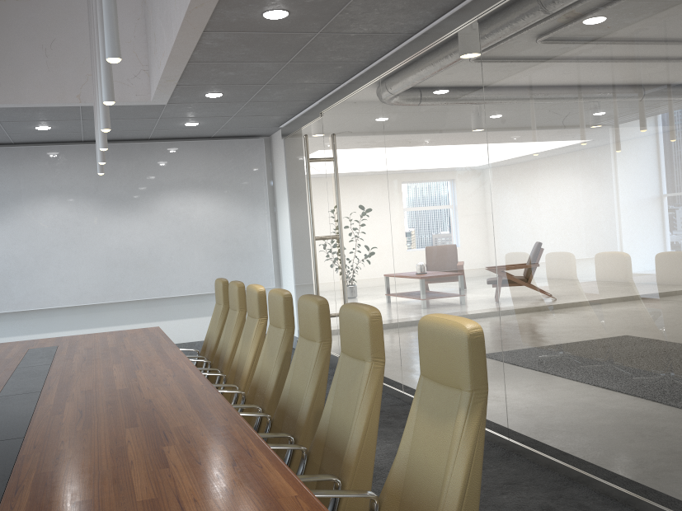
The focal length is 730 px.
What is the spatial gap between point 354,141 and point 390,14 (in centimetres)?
257

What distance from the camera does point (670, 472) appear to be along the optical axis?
13.6ft

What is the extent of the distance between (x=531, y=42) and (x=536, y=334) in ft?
6.65

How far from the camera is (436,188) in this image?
6.52 meters

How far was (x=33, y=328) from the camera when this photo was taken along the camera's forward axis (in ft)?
36.3

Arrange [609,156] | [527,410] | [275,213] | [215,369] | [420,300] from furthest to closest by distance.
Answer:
1. [275,213]
2. [420,300]
3. [215,369]
4. [527,410]
5. [609,156]

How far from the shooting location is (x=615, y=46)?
167 inches

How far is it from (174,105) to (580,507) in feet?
21.6

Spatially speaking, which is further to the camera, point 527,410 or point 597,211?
point 527,410

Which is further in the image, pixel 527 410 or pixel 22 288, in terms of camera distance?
pixel 22 288

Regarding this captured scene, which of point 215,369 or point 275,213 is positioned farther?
point 275,213

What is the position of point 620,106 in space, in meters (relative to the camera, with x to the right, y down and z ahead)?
(1.61, -0.86, 4.26)

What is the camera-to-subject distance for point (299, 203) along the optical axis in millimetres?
10714

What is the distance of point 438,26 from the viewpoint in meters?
6.19

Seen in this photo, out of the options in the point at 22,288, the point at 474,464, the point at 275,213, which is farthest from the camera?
the point at 275,213

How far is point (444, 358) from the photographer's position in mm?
2811

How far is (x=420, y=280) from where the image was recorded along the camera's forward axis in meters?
7.01

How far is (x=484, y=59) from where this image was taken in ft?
18.4

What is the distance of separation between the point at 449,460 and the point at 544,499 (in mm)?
2319

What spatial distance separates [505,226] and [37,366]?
3.79 meters

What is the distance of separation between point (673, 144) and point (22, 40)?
275 inches

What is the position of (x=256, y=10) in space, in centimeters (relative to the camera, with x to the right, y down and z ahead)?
(-64, -186, 550)

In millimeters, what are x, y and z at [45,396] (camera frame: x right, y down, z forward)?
(-1820, 867, 4461)
